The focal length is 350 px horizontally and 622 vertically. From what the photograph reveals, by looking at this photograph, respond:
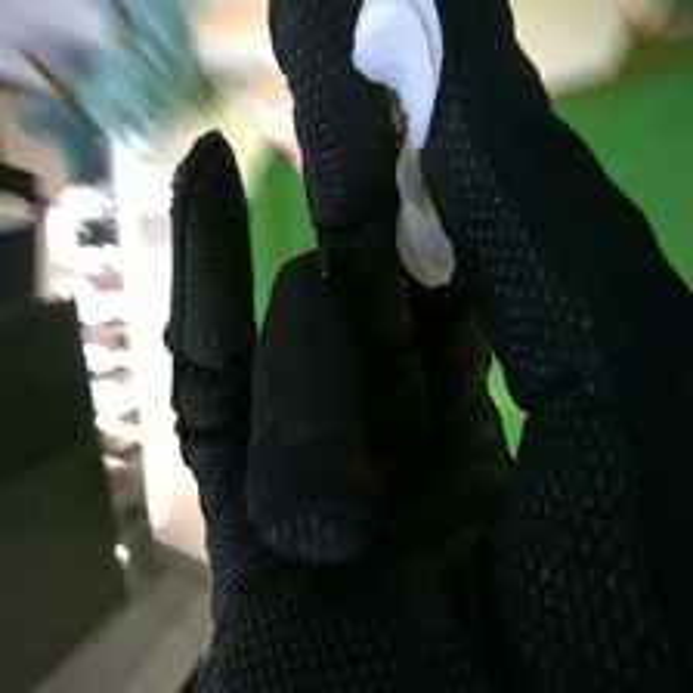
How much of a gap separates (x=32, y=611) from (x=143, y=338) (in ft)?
11.339

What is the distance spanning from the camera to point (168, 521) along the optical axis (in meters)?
3.820

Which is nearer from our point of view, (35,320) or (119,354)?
(35,320)

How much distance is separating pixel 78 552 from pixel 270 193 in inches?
24.06

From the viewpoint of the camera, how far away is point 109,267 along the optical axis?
4.643 meters

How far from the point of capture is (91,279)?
474.0 centimetres

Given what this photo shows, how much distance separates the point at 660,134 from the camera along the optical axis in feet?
1.910

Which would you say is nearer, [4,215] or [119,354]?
[4,215]

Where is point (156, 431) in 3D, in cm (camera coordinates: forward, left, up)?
(372.3, 207.6, -53.1)

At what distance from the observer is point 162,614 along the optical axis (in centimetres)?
350.0

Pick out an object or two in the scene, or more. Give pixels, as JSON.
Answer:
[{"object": "white petal", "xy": [406, 54]}]

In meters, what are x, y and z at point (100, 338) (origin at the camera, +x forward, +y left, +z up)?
(4.883, 3.514, 0.037)

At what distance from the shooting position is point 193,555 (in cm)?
375.4

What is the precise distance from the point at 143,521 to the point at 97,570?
15.043 ft

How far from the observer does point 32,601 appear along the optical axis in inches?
23.04

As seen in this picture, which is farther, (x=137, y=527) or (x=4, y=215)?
(x=137, y=527)

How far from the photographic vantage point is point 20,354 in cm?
58.1

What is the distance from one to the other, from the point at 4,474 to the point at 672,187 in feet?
3.708
